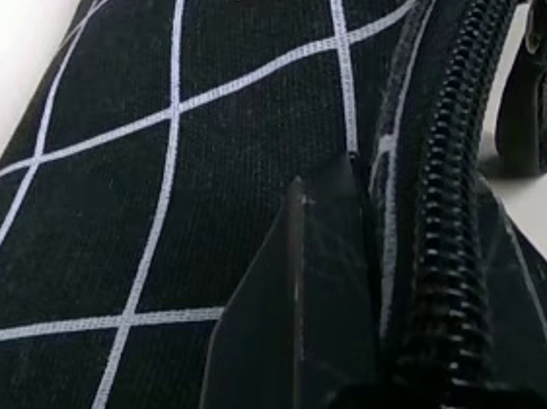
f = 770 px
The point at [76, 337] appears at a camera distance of 12 centimetres.
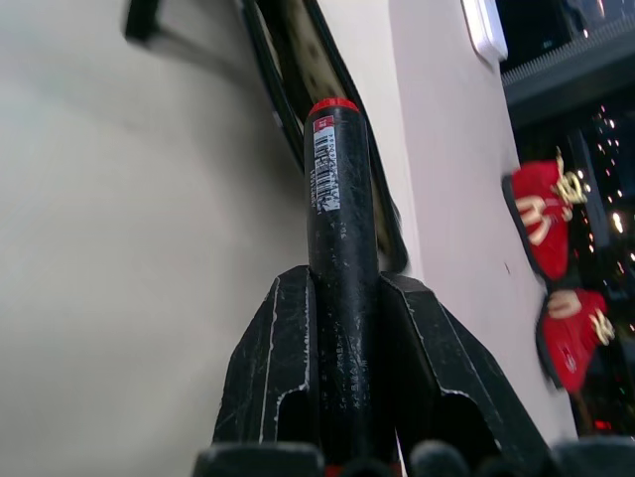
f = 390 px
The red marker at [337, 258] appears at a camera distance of 9 centimetres.
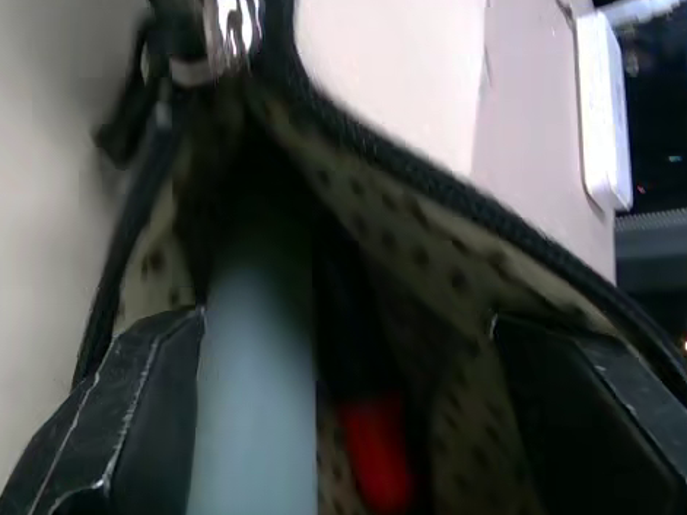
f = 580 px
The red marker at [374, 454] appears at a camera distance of 14 centimetres.
